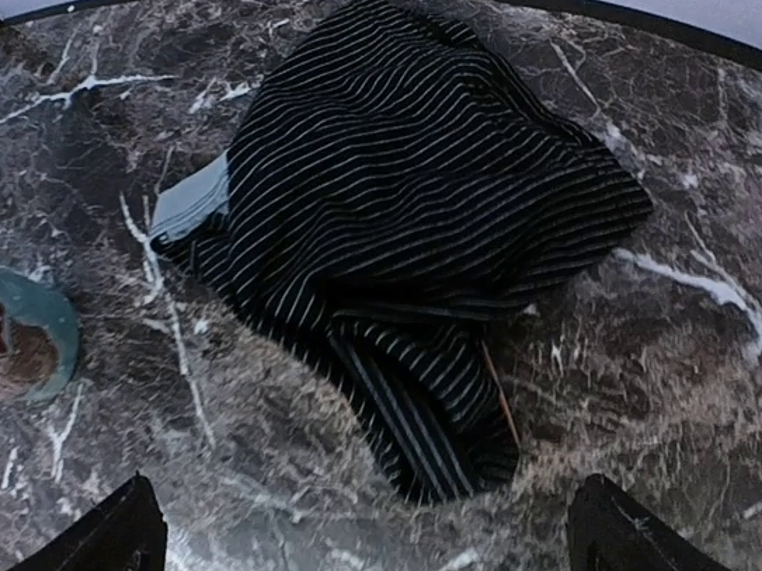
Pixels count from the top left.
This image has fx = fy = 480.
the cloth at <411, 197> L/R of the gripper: right
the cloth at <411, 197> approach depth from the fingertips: 0.115 meters
